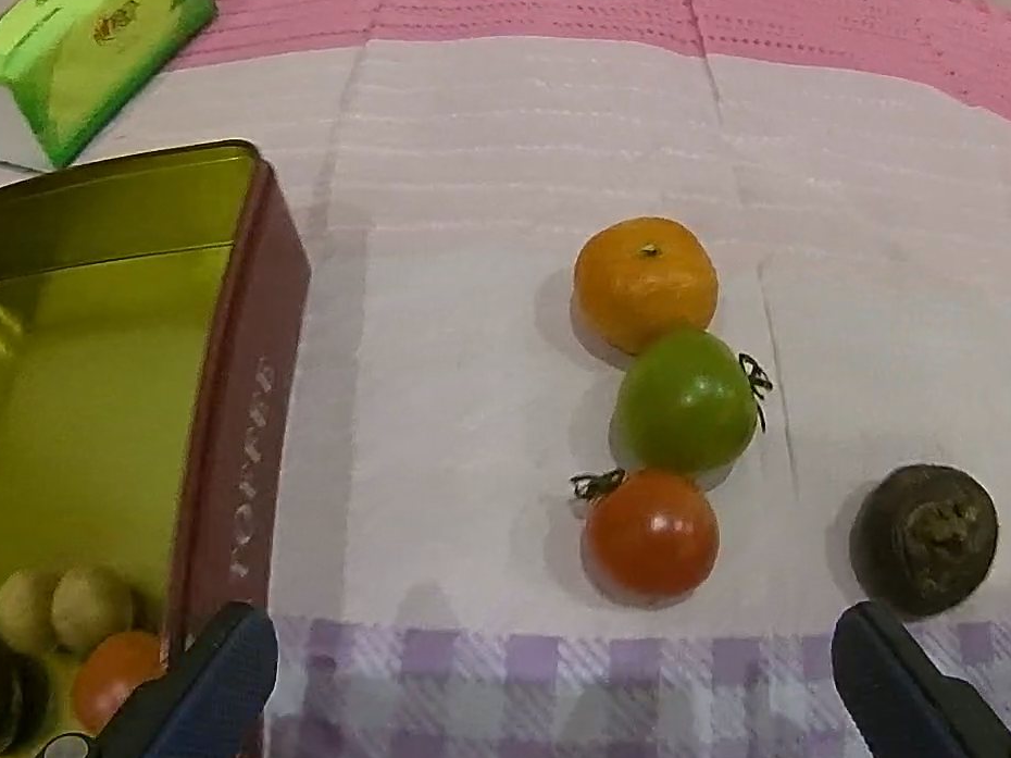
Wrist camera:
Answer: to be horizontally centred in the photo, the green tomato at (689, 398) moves left.
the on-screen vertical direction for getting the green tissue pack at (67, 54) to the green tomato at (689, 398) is down
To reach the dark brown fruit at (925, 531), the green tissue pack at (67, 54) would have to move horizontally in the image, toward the right.
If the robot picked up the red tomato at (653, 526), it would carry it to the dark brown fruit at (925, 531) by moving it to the right in the frame.
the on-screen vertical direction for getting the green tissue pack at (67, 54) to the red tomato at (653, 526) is down
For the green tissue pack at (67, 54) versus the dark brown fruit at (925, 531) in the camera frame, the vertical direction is up.
